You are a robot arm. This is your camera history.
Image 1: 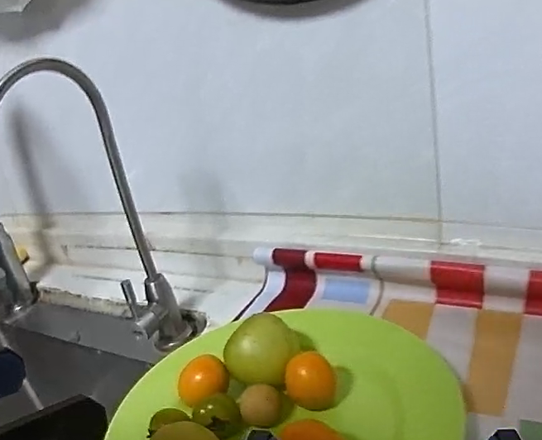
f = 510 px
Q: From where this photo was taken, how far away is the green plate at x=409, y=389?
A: 285 mm
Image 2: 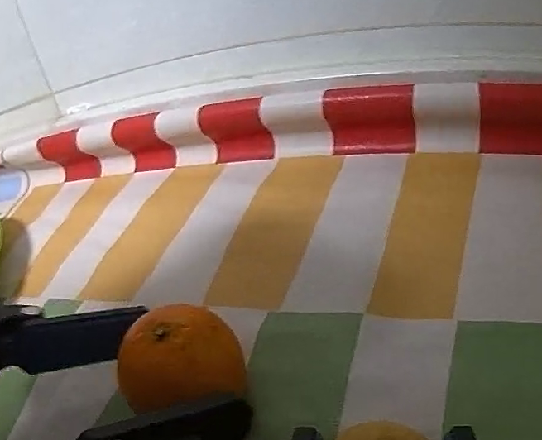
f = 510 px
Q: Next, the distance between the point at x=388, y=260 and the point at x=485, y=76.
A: 104 mm
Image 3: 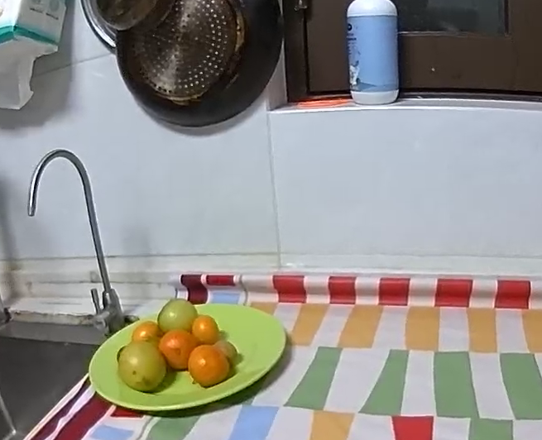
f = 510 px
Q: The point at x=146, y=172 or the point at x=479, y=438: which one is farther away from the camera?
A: the point at x=146, y=172
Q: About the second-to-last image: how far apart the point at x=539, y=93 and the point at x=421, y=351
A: 135 mm
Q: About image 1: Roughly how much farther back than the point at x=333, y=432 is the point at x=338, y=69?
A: 125 mm
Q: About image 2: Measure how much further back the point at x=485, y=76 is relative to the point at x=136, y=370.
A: 73 mm
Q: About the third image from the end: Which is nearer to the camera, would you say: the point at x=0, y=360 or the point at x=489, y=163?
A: the point at x=0, y=360
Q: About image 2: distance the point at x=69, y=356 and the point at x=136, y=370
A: 32 mm
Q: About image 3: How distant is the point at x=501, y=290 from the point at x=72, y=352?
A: 569 mm
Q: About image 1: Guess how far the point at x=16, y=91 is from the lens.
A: 569 mm
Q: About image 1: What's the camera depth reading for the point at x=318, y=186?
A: 420 mm
